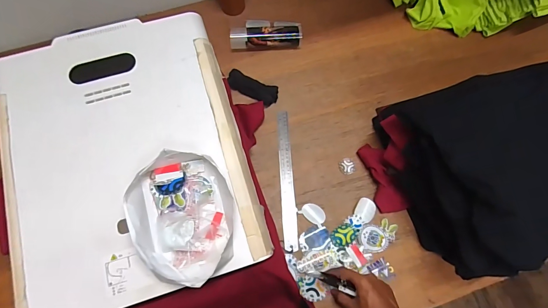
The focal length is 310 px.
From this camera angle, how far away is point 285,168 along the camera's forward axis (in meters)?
0.719

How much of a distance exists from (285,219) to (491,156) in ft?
1.315

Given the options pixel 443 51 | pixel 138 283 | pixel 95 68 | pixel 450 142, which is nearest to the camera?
pixel 138 283

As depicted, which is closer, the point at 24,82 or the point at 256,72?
the point at 24,82

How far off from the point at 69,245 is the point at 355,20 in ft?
2.720

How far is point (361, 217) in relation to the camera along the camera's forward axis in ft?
2.217

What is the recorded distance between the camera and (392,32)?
0.834 meters

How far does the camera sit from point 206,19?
829 millimetres

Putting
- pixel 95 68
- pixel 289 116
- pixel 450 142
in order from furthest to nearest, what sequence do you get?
1. pixel 289 116
2. pixel 95 68
3. pixel 450 142

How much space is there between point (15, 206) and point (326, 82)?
0.680m

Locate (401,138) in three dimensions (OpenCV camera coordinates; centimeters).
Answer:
(25.2, -3.0, 61.1)

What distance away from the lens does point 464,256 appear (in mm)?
538

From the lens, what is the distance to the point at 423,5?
2.692ft

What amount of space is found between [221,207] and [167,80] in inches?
10.51

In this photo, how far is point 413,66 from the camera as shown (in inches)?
31.72

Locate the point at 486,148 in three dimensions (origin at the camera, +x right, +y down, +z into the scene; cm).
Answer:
(36.0, -1.0, 52.6)

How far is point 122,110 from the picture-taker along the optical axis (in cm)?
57.4

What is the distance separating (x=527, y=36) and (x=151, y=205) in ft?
3.355

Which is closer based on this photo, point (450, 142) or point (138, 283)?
point (138, 283)

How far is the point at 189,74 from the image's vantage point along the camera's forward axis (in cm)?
59.5

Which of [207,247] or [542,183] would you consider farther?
[542,183]

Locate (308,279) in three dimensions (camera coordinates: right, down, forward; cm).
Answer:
(7.2, 26.1, 64.6)

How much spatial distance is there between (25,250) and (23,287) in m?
0.056
